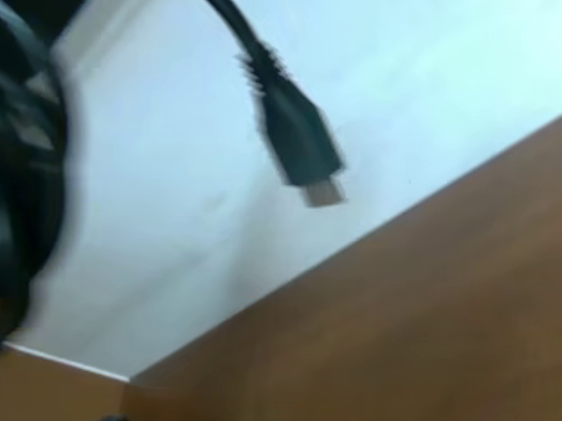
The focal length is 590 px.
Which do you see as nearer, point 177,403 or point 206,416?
point 206,416

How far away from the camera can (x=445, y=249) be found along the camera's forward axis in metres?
0.617

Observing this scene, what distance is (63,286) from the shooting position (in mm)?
887

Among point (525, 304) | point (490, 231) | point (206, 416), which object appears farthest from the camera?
point (206, 416)

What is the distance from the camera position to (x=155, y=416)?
963 millimetres

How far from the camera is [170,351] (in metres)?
1.019

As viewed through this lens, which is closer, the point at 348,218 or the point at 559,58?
the point at 559,58

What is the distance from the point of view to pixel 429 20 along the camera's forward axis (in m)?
0.516

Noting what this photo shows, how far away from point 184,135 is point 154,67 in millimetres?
85

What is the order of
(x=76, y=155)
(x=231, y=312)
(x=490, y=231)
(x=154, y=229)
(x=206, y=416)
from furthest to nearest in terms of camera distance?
1. (x=231, y=312)
2. (x=206, y=416)
3. (x=154, y=229)
4. (x=76, y=155)
5. (x=490, y=231)

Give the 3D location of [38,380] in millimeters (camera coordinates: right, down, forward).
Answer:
(-389, 281, 1021)

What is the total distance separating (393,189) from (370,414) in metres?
0.256

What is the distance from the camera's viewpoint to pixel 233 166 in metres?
0.677

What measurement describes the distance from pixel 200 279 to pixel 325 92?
1.228 ft

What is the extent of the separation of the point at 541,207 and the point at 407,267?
170 millimetres

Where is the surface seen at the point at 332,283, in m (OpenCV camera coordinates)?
(0.068, 0.094, 0.753)

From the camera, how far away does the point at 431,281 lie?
611 millimetres

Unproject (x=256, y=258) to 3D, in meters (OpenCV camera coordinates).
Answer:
(-0.029, 0.065, 0.804)

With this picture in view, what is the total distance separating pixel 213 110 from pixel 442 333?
32.3 centimetres

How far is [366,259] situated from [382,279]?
5.0cm

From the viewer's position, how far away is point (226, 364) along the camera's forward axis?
869 millimetres

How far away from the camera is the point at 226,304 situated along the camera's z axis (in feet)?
2.945

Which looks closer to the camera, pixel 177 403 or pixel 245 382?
pixel 245 382
